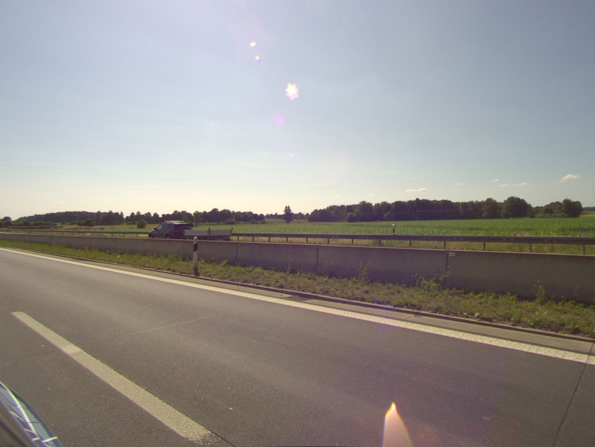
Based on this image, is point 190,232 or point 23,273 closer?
point 23,273

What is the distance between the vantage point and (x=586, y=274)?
5.79m

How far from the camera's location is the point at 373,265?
8.56 metres

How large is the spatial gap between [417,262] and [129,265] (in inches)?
454

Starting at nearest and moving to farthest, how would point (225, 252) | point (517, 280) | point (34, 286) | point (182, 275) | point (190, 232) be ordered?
1. point (517, 280)
2. point (34, 286)
3. point (182, 275)
4. point (225, 252)
5. point (190, 232)

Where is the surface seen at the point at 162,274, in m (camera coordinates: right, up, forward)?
(-4.38, -1.61, 12.28)

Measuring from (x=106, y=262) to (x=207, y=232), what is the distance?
7994 millimetres

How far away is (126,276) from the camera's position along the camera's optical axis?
11750mm

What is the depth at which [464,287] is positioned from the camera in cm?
694

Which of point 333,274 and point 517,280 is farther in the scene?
point 333,274

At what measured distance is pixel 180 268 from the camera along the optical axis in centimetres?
1301

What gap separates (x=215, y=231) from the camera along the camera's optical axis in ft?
82.4

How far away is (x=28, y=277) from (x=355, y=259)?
33.6 ft

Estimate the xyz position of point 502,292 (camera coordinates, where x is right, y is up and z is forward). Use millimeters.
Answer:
(3681, -1206, 6504)

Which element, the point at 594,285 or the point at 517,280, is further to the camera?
the point at 517,280

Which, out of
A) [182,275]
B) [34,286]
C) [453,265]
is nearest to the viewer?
[453,265]

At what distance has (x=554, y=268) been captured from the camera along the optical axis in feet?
20.1

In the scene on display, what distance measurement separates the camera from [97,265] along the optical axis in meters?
16.0

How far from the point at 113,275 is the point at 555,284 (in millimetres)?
12095

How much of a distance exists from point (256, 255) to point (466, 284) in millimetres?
6429

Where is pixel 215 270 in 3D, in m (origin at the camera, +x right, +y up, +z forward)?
(-2.57, -1.43, 11.83)

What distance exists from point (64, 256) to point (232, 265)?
1358cm

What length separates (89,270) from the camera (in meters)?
13.6
